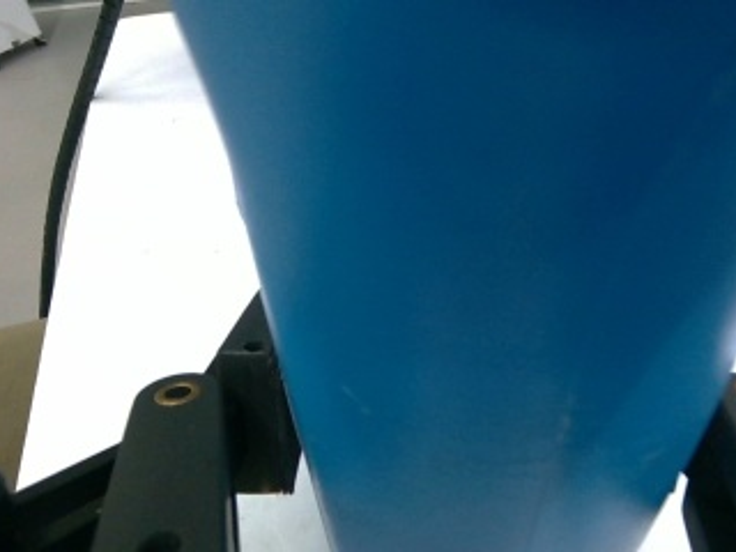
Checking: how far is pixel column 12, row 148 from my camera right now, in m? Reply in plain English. From the lens, pixel column 12, row 148 is about 1.840 meters away.
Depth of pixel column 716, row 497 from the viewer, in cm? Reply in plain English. Pixel column 716, row 497 lies at roughly 6.5 centimeters from the camera.
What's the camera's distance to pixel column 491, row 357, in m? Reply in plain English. The z-distance from the camera to pixel column 491, row 357 is 0.049 meters.
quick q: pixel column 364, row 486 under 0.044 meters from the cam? no
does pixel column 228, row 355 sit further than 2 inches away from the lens yes
